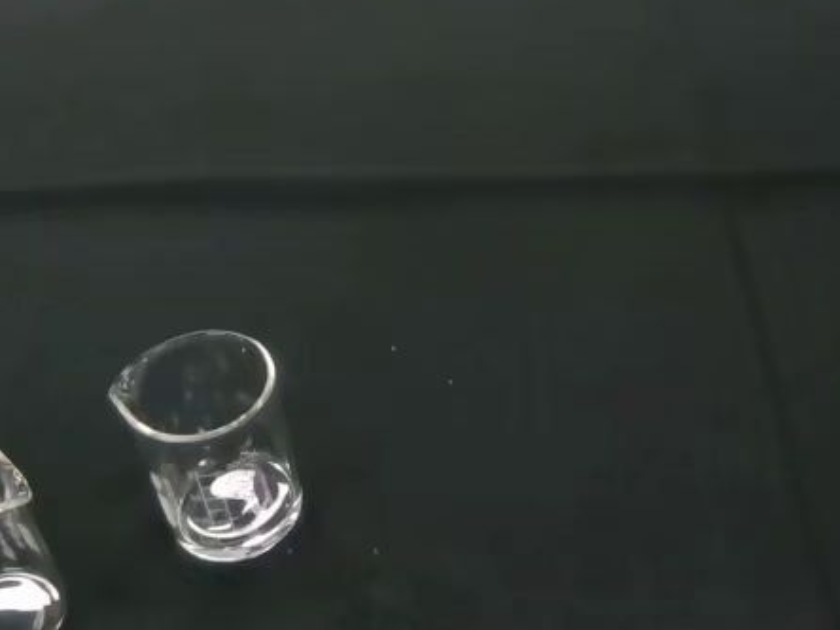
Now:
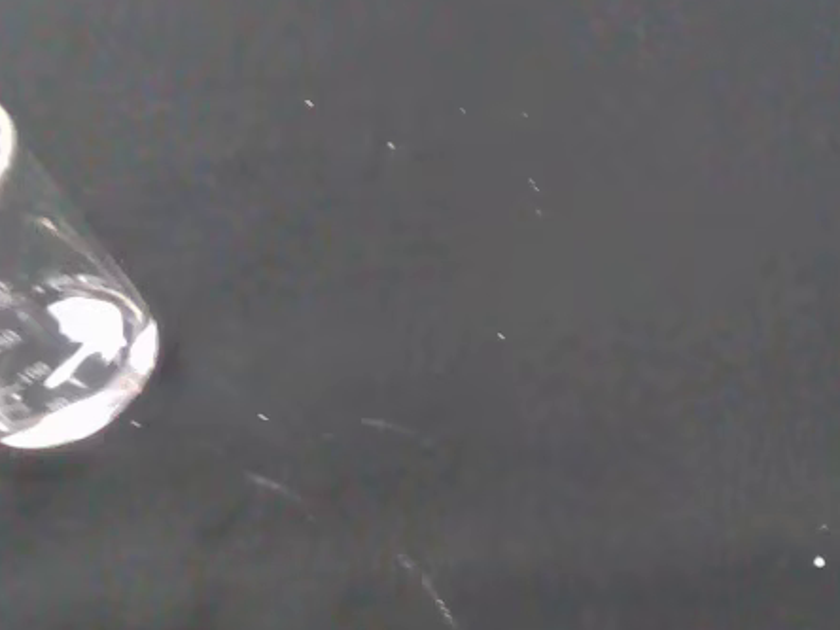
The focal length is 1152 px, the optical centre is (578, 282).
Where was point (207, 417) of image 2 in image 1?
[337, 547]
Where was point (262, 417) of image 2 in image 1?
[375, 550]
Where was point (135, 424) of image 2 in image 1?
[289, 551]
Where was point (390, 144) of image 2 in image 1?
[448, 380]
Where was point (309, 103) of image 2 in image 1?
[391, 348]
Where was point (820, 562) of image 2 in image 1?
out of view
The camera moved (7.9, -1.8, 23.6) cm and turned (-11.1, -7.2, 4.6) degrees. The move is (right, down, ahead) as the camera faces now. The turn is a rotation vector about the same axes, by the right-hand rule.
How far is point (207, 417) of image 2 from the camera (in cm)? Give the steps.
In image 1: (337, 547)
Lens distortion: small
With the camera's turn undone = (337, 547) rotated by (11.1, 7.2, -4.6) degrees = (502, 329)
Parallax in x = 502 - 207 = 295 px
Pixels from centre = 502 - 578 = -76 px
Depth = (focal length * move right - pixels from centre * move ahead) / parallax = (1152 * 7.9 - (-76) * 23.6) / 295 = (9100.8 - (-1793.6)) / 295 = 10894.4 / 295 = 36.9 cm
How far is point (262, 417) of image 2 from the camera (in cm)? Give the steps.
In image 1: (375, 550)
Lens distortion: small
With the camera's turn undone = (375, 550) rotated by (11.1, 7.2, -4.6) degrees = (538, 329)
Parallax in x = 538 - 262 = 276 px
Pixels from centre = 538 - 578 = -40 px
Depth = (focal length * move right - pixels from centre * move ahead) / parallax = (1152 * 7.9 - (-40) * 23.6) / 276 = (9100.8 - (-944)) / 276 = 10044.8 / 276 = 36.4 cm
